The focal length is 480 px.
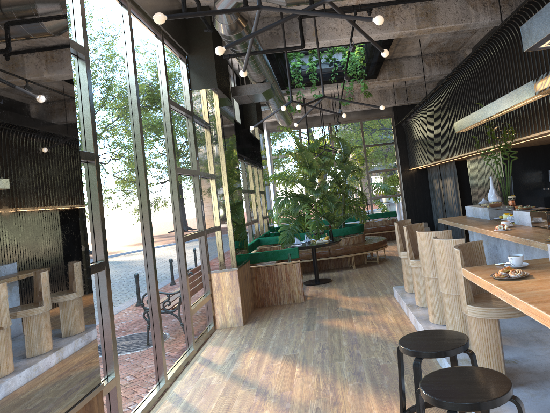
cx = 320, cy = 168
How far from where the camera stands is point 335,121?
14.8m

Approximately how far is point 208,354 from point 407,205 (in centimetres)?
997

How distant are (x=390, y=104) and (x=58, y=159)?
40.1ft

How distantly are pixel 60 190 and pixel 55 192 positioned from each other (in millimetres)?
48

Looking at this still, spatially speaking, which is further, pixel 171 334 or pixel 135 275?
pixel 171 334

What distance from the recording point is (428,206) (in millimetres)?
14479

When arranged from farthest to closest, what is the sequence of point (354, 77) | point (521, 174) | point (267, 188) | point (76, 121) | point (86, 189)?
point (267, 188) → point (354, 77) → point (521, 174) → point (86, 189) → point (76, 121)

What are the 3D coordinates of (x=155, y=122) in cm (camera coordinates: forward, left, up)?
(521, 180, 50)

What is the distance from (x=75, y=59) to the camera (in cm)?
360

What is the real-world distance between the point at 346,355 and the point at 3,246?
3.63 metres

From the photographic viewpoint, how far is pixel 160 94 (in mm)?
5508

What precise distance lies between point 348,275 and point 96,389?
7079 millimetres

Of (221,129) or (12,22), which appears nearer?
(12,22)

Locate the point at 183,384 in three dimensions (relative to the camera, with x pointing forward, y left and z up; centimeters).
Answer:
(455, 131, -206)

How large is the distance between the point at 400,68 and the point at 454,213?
12.7 ft

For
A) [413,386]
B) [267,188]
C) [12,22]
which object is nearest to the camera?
[12,22]

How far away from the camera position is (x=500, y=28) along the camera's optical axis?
20.3ft

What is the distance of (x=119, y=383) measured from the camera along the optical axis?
3.56 m

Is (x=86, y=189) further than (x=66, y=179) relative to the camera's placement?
Yes

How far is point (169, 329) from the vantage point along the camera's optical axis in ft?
16.1

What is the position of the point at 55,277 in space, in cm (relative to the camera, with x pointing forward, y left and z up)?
(225, 125, -51)

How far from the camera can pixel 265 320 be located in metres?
6.58

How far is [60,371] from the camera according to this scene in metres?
2.21
